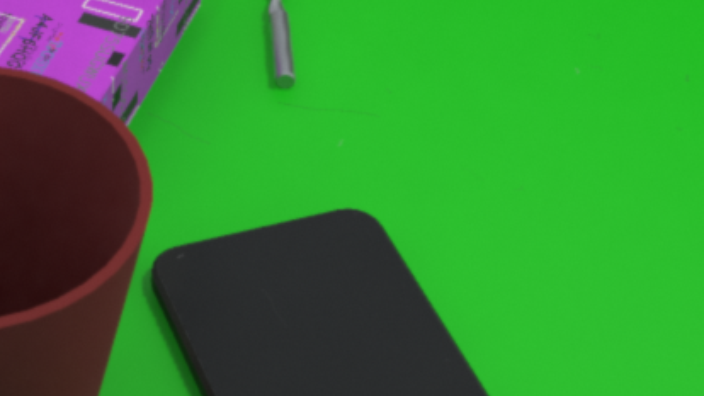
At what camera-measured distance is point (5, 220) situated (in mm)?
422

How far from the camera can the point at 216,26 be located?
568 mm

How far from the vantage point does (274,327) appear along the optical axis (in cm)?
45.7

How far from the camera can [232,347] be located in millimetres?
449

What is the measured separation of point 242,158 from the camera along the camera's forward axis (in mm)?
518
